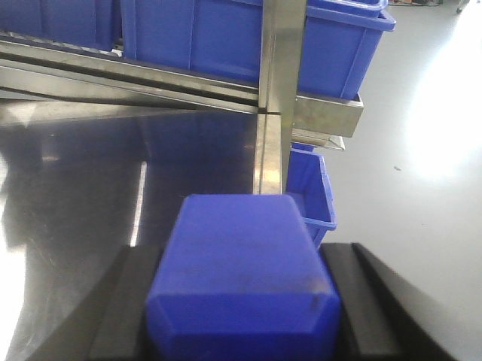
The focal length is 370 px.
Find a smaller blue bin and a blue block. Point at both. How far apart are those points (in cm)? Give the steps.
Smaller blue bin: at (309, 186), depth ≈ 118.2 cm
Blue block: at (243, 291), depth ≈ 7.4 cm
Offset in the image plane ≈ 22.1 cm
Depth offset = 118.2 − 7.4 = 110.8 cm
Straight-line distance = √(offset in the image plane² + depth offset²) = √(22.1² + 110.8²) = 113.0 cm
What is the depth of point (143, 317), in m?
0.077
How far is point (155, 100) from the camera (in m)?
0.679
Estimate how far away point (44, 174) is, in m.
0.496
